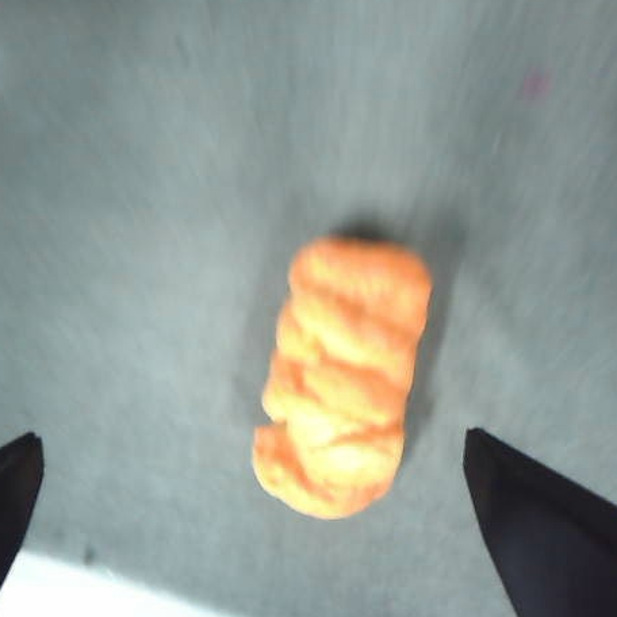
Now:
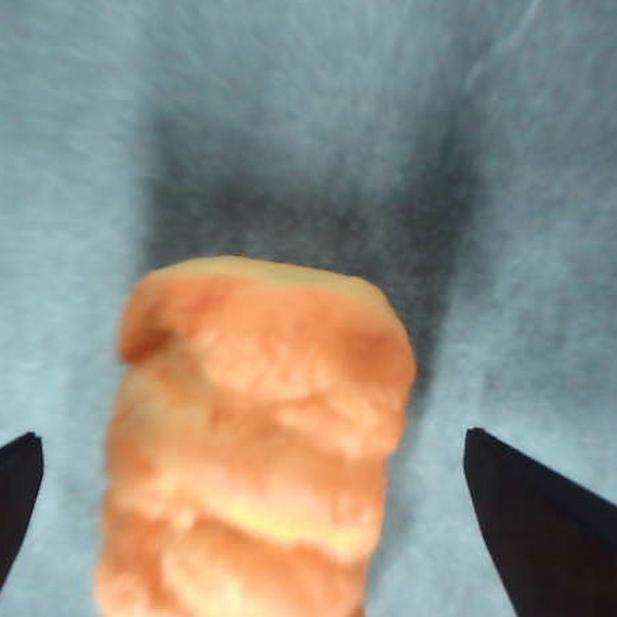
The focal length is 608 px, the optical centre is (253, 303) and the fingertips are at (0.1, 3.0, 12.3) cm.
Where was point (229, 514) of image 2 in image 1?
[338, 351]
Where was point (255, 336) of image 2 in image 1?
[357, 269]
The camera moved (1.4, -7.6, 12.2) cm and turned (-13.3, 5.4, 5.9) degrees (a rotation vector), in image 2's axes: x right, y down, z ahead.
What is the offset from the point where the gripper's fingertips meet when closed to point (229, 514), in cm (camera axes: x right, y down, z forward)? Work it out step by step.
Same point in image 1: (338, 351)
Lens distortion: small
Without the rotation = (338, 351) rotated by (13.3, -5.4, -5.9) degrees = (278, 203)
Disparity in y = 203 - 514 = -311 px
Pixels from centre = 203 - 303 = -100 px
Depth = (focal length * move down - pixels from centre * move ahead) / disparity = (608 * (-7.6) - (-100) * 12.2) / (-311) = (-4620.8 - (-1220)) / (-311) = -3400.8 / (-311) = 10.9 cm
Right of the camera = (x - centre x) * depth / focal length = (229 - 253) * 10.9 / 608 = -0.4 cm
Down from the camera = (y - centre y) * depth / focal length = (514 - 303) * 10.9 / 608 = 3.8 cm
From the fingertips = (right, down, depth) - fingertips = (-0.4, 3.8, 10.9) - (0.1, 3.0, 12.3) = (-0.5, 0.8, -1.4) cm
Between the fingers? yes
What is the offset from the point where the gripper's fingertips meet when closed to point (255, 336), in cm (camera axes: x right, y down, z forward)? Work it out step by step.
Same point in image 1: (357, 269)
Lens distortion: small
Without the rotation = (357, 269) rotated by (13.3, -5.4, -5.9) degrees = (290, 116)
Disparity in y = 116 - 336 = -220 px
Pixels from centre = 116 - 303 = -187 px
Depth = (focal length * move down - pixels from centre * move ahead) / disparity = (608 * (-7.6) - (-187) * 12.2) / (-220) = (-4620.8 - (-2281.4)) / (-220) = -2339.4 / (-220) = 10.6 cm
Right of the camera = (x - centre x) * depth / focal length = (255 - 253) * 10.6 / 608 = 0.0 cm
Down from the camera = (y - centre y) * depth / focal length = (336 - 303) * 10.6 / 608 = 0.6 cm
From the fingertips = (right, down, depth) - fingertips = (0.0, 0.6, 10.6) - (0.1, 3.0, 12.3) = (-0.1, -2.4, -1.7) cm
Between the fingers? no
